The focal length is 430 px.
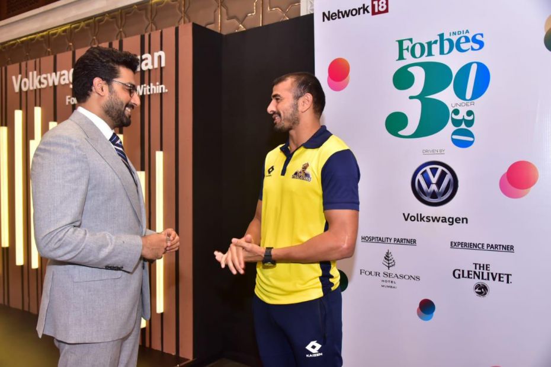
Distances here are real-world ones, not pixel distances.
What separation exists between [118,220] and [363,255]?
1382mm

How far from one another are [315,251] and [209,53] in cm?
191

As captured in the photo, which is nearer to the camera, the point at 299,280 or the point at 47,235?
the point at 47,235

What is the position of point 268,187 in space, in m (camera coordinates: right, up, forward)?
(-0.03, -0.02, 1.91)

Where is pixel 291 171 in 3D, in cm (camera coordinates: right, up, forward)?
(7, 5, 180)

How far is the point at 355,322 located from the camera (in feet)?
8.01

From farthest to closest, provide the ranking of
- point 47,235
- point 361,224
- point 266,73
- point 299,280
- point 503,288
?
point 266,73
point 361,224
point 503,288
point 299,280
point 47,235

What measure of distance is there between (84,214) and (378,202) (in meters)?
1.49

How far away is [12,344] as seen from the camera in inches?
126

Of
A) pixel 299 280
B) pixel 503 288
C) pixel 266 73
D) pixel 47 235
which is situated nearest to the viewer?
pixel 47 235

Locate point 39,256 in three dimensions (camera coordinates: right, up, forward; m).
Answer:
(-2.04, -0.63, 3.71)

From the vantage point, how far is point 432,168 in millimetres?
2205

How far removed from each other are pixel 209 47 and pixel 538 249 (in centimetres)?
232

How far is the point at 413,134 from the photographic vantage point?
2250mm

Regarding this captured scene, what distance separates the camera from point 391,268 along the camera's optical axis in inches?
91.4

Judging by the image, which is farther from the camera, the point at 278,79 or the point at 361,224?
the point at 361,224

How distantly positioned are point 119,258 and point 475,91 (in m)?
1.77

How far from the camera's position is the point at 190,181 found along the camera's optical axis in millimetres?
2855

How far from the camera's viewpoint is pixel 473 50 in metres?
2.08

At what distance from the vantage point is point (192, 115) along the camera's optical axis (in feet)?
9.31

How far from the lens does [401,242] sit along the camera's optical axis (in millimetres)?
2291

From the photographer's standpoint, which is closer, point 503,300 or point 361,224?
point 503,300

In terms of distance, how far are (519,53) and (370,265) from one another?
128cm
